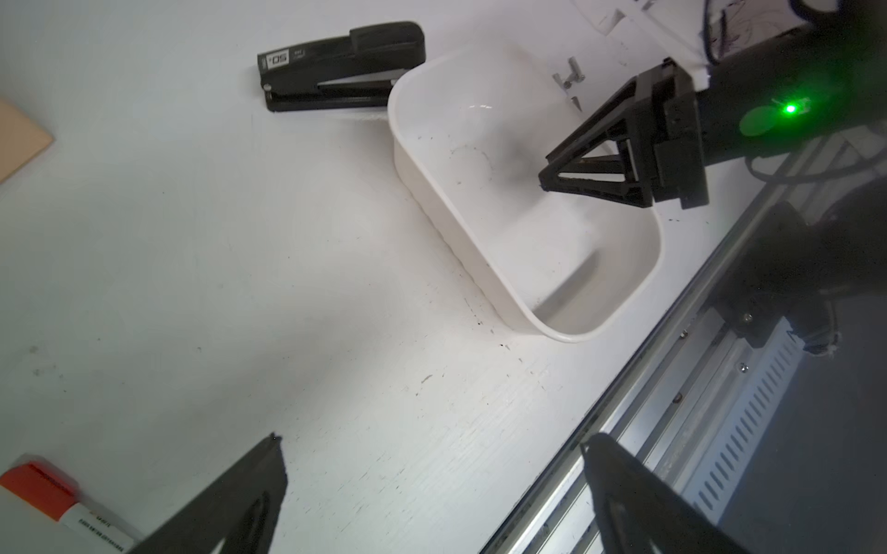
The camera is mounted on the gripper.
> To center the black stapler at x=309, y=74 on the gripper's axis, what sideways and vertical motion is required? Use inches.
4.4 inches to the left; 4.4 inches up.
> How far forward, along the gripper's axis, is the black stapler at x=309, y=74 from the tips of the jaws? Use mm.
253 millimeters.
